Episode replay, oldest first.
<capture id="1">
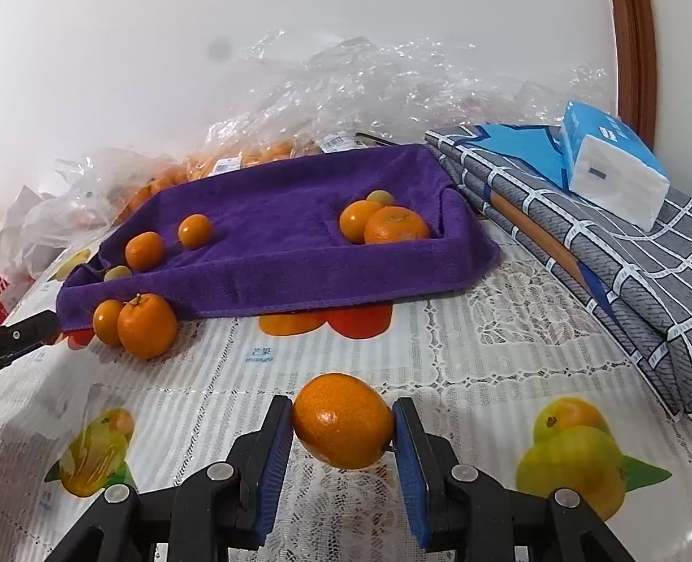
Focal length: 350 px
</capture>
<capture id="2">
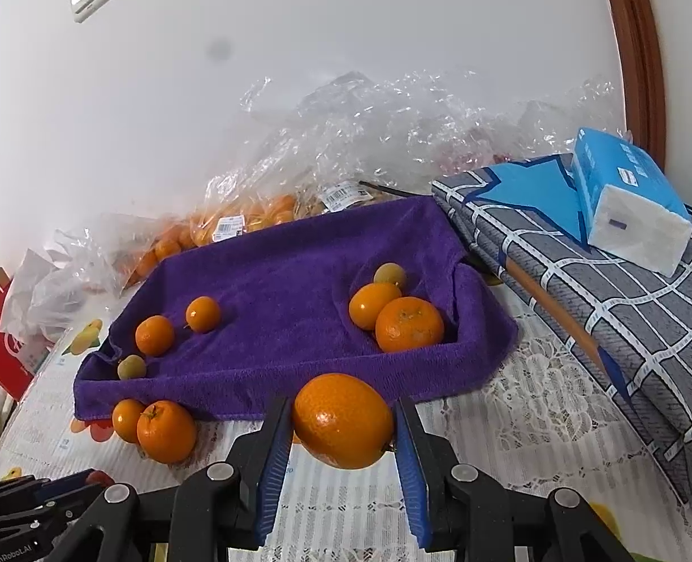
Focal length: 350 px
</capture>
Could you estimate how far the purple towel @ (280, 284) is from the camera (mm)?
About 331mm.
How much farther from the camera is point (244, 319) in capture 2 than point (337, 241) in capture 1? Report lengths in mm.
44mm.
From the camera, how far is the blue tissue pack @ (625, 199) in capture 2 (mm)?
About 183mm.
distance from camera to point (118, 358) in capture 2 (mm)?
About 271mm.
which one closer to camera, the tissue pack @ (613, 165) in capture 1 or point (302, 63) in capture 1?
The tissue pack @ (613, 165) in capture 1.
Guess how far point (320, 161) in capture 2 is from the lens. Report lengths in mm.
About 436mm.
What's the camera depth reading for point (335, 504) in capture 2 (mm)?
About 152mm.
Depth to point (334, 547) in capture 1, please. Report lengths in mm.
About 100mm.
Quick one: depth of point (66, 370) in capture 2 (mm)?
About 332mm.
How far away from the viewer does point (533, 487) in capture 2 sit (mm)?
About 129mm.
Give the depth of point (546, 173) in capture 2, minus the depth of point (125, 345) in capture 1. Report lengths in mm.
116mm.
